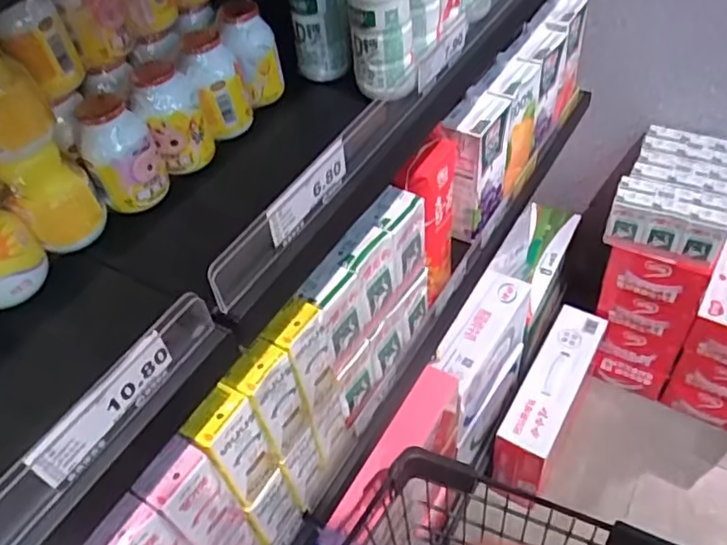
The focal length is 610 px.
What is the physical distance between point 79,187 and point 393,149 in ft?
0.83

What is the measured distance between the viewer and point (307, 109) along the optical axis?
57.2 centimetres

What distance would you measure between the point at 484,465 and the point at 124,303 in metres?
1.08

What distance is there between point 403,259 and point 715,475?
109.7 centimetres

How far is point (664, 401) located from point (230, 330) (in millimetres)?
1364

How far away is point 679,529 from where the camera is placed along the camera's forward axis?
137.8 centimetres

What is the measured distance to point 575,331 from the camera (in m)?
1.35

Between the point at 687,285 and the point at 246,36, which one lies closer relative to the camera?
the point at 246,36

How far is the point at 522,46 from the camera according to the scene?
0.90m

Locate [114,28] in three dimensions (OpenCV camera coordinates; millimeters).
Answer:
(-181, -177, 445)

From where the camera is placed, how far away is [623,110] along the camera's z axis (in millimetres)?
1387

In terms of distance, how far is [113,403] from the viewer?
338 mm

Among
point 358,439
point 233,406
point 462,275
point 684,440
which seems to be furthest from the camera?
point 684,440

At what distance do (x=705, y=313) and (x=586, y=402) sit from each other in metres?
0.38

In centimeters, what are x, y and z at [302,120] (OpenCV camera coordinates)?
(-5.7, -14.2, 57.1)

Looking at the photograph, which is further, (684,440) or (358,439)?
(684,440)

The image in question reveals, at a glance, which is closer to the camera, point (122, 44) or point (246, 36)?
point (122, 44)

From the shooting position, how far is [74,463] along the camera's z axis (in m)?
0.33

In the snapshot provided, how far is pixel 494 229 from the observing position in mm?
930

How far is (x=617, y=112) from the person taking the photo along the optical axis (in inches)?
54.76

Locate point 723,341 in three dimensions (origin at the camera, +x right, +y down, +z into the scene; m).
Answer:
(0.731, 0.141, 1.245)

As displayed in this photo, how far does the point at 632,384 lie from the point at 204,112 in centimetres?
131.1

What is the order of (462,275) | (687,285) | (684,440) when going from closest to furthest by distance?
(462,275) → (687,285) → (684,440)
